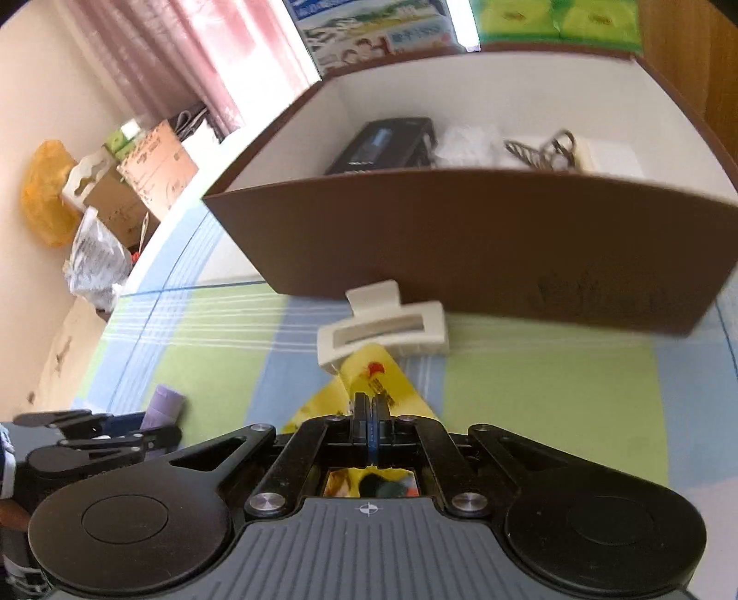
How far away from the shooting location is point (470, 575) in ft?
0.128

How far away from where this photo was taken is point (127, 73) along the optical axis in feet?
3.777

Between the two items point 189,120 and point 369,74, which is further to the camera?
point 189,120

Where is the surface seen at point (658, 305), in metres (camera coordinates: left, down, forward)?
(-0.175, -0.008, 0.153)

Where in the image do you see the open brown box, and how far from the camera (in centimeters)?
[461,240], 17.6 centimeters

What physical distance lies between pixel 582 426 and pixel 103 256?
134.2 centimetres

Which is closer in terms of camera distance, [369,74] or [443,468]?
[443,468]

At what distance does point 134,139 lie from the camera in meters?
1.053

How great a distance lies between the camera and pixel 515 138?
0.327 meters

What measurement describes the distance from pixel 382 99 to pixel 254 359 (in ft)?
1.039

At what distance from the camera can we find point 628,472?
14.2cm

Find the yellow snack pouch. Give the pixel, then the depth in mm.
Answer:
(374, 374), 198 mm

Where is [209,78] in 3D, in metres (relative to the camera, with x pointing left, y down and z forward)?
(0.730, -1.106, 1.181)

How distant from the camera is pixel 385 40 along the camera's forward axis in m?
0.387

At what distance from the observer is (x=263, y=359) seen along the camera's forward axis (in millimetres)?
281

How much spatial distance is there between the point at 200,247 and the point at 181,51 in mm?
1411

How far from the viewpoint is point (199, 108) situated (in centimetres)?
125.3

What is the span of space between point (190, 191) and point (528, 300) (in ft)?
1.991

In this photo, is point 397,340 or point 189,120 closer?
point 397,340
